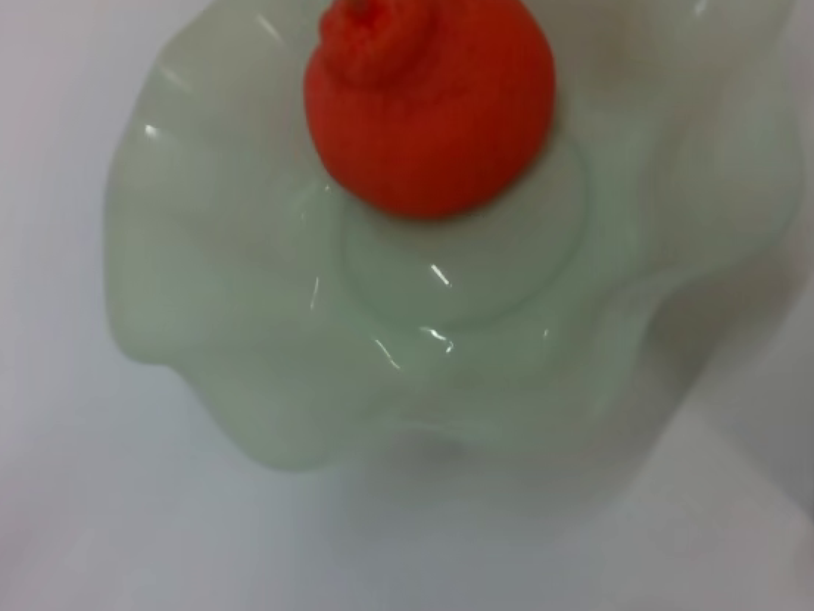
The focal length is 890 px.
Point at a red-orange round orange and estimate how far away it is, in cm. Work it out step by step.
Location: (429, 84)
Edges: (305, 91), (555, 91)
Apparent size = 555 - 305 = 250 px
Physical size ≈ 8.1 cm
Depth = focal length * physical size / apparent size = 890 * 8.1 / 250 = 28.8 cm
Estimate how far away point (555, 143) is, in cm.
30.0
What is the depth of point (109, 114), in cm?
41.4
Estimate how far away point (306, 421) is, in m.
0.296
